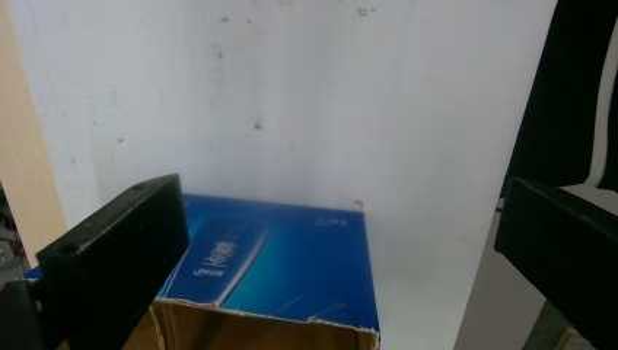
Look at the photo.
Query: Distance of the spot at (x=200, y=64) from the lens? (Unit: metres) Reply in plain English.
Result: Along the camera's viewing axis, the spot at (x=200, y=64) is 0.307 metres out.
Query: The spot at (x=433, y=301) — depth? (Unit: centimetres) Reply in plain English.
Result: From where the picture was taken, the spot at (x=433, y=301) is about 38.9 centimetres away.
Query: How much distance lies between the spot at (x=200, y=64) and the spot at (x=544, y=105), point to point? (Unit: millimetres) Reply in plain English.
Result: The estimated distance from the spot at (x=544, y=105) to the spot at (x=200, y=64) is 395 millimetres.
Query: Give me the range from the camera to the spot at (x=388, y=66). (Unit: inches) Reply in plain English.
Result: The spot at (x=388, y=66) appears at a camera distance of 11.6 inches.
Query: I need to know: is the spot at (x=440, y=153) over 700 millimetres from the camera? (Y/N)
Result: N.
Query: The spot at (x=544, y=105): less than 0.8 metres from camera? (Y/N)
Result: Y.
